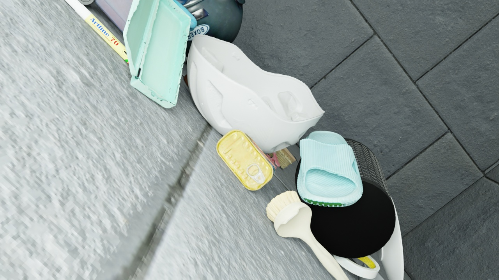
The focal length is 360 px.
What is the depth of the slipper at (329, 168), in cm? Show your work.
Edge pixels: (329, 131), (329, 207)
Actual span across the view ≈ 14.1 cm
Span in pixels = 207 - 131 = 76 px
Depth = focal length × actual span / span in pixels = 360 × 14.1 / 76 = 66.8 cm
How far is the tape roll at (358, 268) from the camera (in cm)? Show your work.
Edge pixels: (339, 264), (379, 265)
Actual span across the view ≈ 8.3 cm
Span in pixels = √((379 - 339)² + (265 - 264)²) = 40 px
Depth = focal length × actual span / span in pixels = 360 × 8.3 / 40 = 74.7 cm
